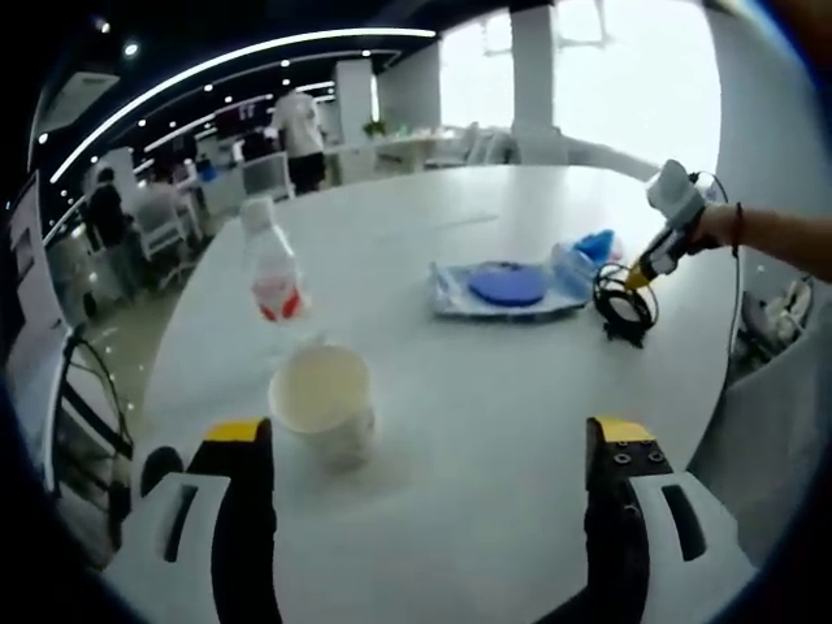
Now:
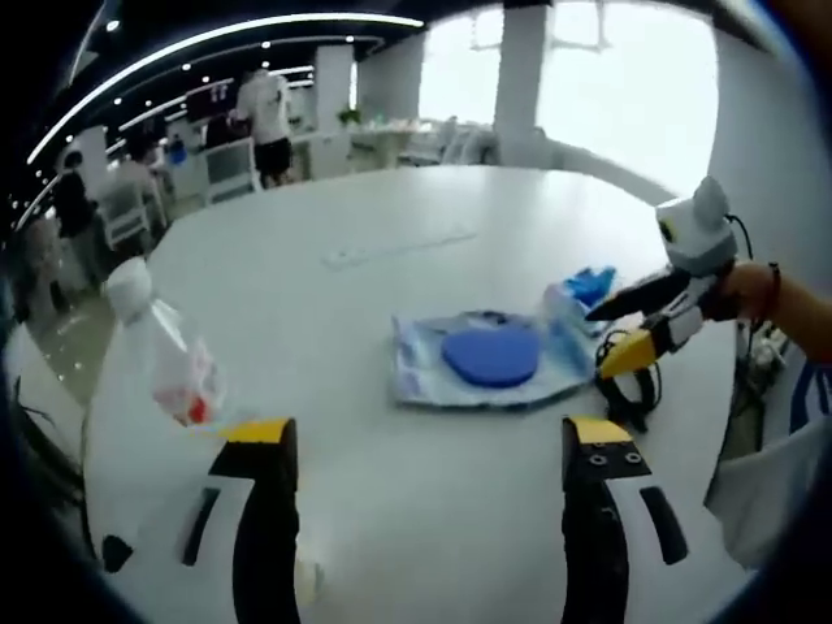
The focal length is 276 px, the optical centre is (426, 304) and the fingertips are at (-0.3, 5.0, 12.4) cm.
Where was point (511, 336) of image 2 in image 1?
[522, 275]
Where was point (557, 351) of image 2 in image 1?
[560, 285]
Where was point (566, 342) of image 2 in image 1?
[568, 279]
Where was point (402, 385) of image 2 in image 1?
[440, 302]
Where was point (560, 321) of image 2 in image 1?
[564, 267]
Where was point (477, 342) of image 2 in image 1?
[496, 279]
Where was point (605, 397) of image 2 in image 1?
[603, 316]
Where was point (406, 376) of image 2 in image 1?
[442, 297]
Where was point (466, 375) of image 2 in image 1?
[487, 297]
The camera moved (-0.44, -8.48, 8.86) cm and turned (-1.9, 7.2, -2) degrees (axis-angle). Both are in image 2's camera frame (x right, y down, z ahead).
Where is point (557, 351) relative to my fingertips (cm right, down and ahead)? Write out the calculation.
Same point in image 1: (560, 285)
Lens distortion: too large to triangulate
Depth by eye ≈ 28.2 cm
Right of the camera ≈ 14.6 cm
Down from the camera ≈ 5.3 cm
From the fingertips = (right, down, depth) − fingertips = (14.6, 5.3, 28.2) − (-0.3, 5.0, 12.4) = (14.9, 0.3, 15.8) cm
Between the fingers? no
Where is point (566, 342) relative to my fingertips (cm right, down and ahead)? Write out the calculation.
Same point in image 1: (568, 279)
Lens distortion: too large to triangulate
Depth by eye ≈ 28.4 cm
Right of the camera ≈ 15.9 cm
Down from the camera ≈ 4.3 cm
From the fingertips = (right, down, depth) − fingertips = (15.9, 4.3, 28.4) − (-0.3, 5.0, 12.4) = (16.2, -0.7, 16.0) cm
Between the fingers? no
